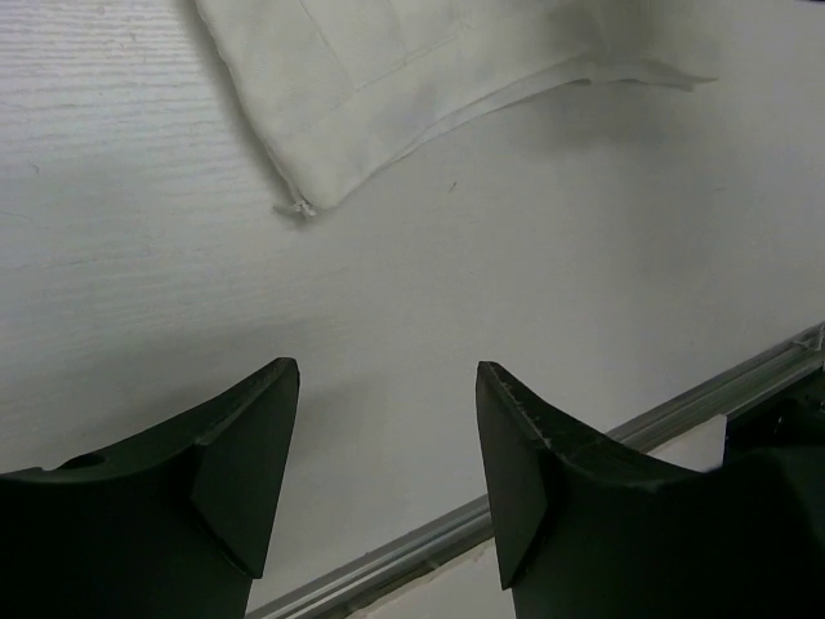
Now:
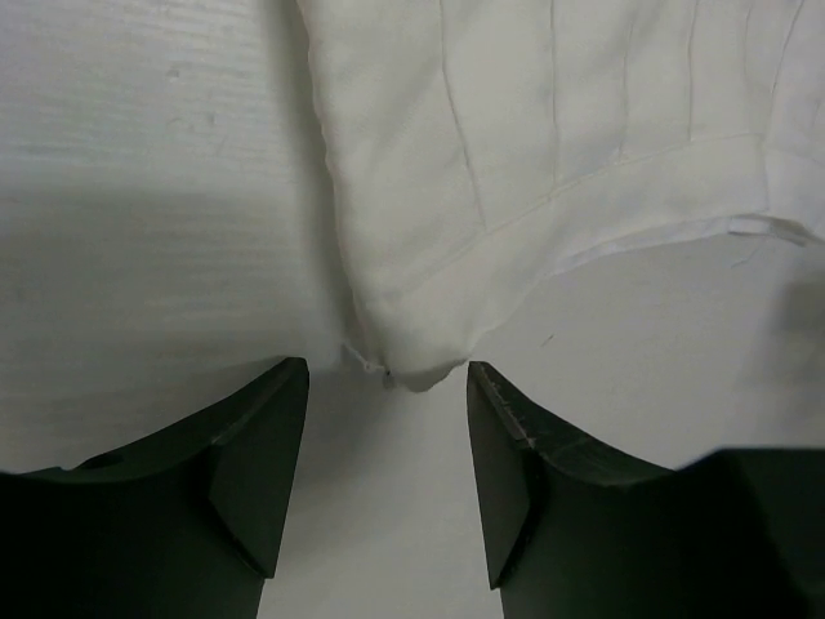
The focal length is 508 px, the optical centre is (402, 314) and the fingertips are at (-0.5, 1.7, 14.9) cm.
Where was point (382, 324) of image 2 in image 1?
[288, 162]
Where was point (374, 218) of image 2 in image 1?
[260, 84]
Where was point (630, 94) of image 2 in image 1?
out of view
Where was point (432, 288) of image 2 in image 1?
[321, 132]
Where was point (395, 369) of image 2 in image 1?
[312, 198]
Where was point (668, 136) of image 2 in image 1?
[496, 5]
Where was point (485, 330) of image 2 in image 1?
[377, 165]
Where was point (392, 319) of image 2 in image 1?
[293, 155]
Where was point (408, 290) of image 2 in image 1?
[299, 133]
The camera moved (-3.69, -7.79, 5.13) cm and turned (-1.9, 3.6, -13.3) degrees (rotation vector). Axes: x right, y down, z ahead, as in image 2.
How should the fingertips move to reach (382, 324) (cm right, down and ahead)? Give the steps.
Same point in image 1: (288, 162)
Lens distortion: small
Without the rotation = (288, 162) rotated by (1.9, -3.6, 13.3) degrees = (294, 115)
Shift in y = 115 - 324 = -209 px
Pixels from centre = 115 - 314 = -199 px
Depth = (focal length * move down - pixels from centre * move ahead) / shift = (508 * (-7.79) - (-199) * 5.13) / (-209) = (-3957.32 - (-1020.87)) / (-209) = -2936.45 / (-209) = 14.0 cm
Right of the camera = (x - centre x) * depth / focal length = (382 - 402) * 14.0 / 508 = -0.6 cm
Down from the camera = (y - centre y) * depth / focal length = (324 - 314) * 14.0 / 508 = 0.3 cm
Offset = (right, down, depth) - fingertips = (-0.6, 0.3, 14.0) - (-0.5, 1.7, 14.9) = (-0.1, -1.4, -0.9) cm
Between the fingers? maybe
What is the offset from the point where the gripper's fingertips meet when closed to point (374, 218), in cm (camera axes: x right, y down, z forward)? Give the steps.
Same point in image 1: (260, 84)
Lens distortion: small
Without the rotation = (260, 84) rotated by (1.9, -3.6, 13.3) degrees = (284, 28)
Shift in y = 28 - 218 = -190 px
Pixels from centre = 28 - 314 = -286 px
Depth = (focal length * move down - pixels from centre * move ahead) / shift = (508 * (-7.79) - (-286) * 5.13) / (-190) = (-3957.32 - (-1467.18)) / (-190) = -2490.14 / (-190) = 13.1 cm
Right of the camera = (x - centre x) * depth / focal length = (374 - 402) * 13.1 / 508 = -0.7 cm
Down from the camera = (y - centre y) * depth / focal length = (218 - 314) * 13.1 / 508 = -2.5 cm
Offset = (right, down, depth) - fingertips = (-0.7, -2.5, 13.1) - (-0.5, 1.7, 14.9) = (-0.2, -4.2, -1.8) cm
Between the fingers? no
